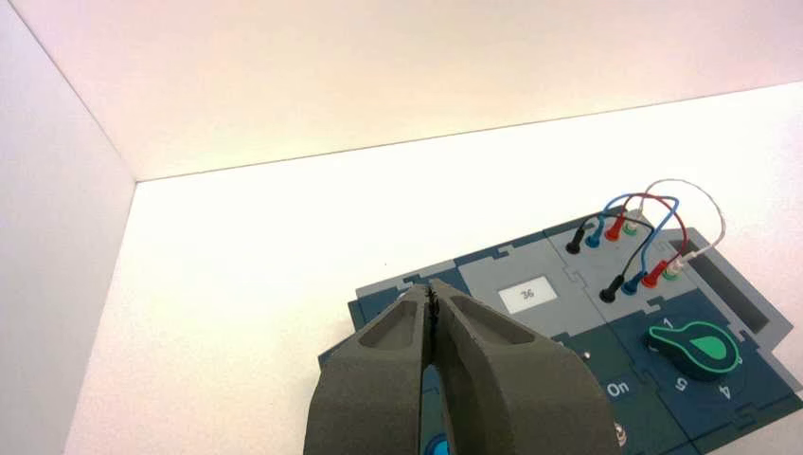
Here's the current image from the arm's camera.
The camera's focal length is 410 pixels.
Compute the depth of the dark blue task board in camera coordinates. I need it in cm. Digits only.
32.2

